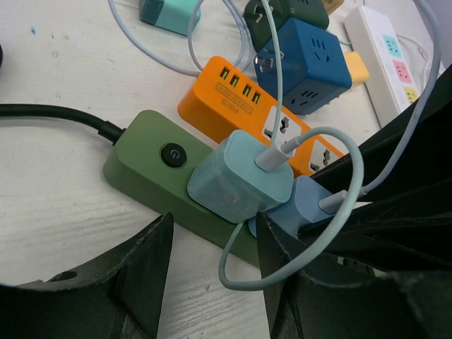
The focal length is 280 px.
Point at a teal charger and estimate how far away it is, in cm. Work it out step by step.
Position in the image: (168, 14)
Endpoints: (140, 18), (189, 18)
Apparent size = 189 - 140 = 49 px
True size: about 3.9 cm
Depth = focal length * true size / apparent size = 280 * 3.9 / 49 = 22.3 cm
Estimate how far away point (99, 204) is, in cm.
16.4
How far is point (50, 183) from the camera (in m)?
0.154
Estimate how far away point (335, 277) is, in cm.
6.5
